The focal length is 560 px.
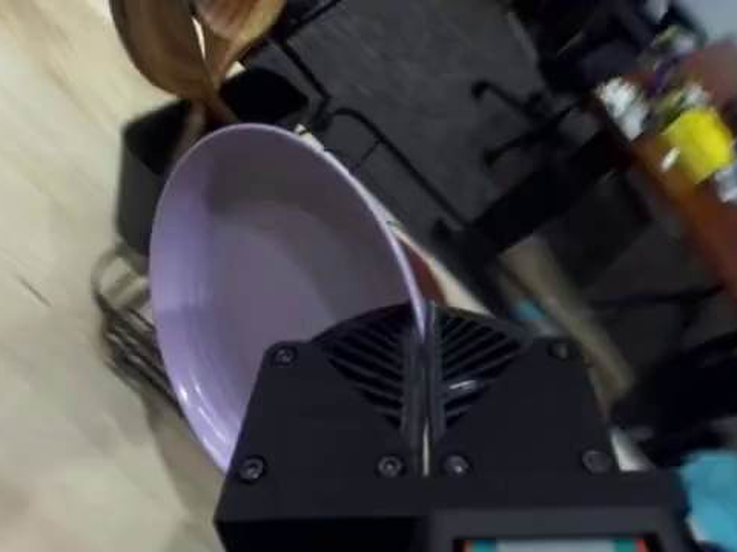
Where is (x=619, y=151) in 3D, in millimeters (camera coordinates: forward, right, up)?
(1546, 718, 359)

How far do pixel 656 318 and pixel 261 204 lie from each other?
2.688 m

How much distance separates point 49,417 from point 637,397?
226.0cm

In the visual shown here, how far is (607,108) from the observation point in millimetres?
1476

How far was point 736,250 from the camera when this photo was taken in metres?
1.585

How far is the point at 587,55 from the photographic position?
2.338 meters

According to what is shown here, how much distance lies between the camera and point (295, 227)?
23.7 centimetres

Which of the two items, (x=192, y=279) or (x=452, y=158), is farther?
(x=452, y=158)

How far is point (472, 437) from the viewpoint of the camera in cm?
12.0

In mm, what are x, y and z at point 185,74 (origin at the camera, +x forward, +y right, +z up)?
(355, -112, 125)

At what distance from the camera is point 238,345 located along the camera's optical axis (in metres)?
0.278

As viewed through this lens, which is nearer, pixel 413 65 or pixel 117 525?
pixel 117 525

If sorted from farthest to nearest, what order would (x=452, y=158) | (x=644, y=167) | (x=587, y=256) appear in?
(x=587, y=256), (x=452, y=158), (x=644, y=167)

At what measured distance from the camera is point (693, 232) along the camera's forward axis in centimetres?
151.3

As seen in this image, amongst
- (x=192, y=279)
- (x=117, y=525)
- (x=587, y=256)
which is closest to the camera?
(x=192, y=279)

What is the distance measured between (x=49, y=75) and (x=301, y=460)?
20.40 inches

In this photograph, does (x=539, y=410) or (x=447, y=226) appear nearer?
(x=539, y=410)

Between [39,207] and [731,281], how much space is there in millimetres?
1640

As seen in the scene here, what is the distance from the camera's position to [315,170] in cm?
21.8

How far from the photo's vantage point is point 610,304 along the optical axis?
2.386 meters

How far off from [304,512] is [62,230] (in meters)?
0.425

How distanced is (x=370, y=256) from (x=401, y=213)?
5.701 feet

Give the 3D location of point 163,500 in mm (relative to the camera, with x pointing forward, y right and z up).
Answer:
(407, -142, -157)
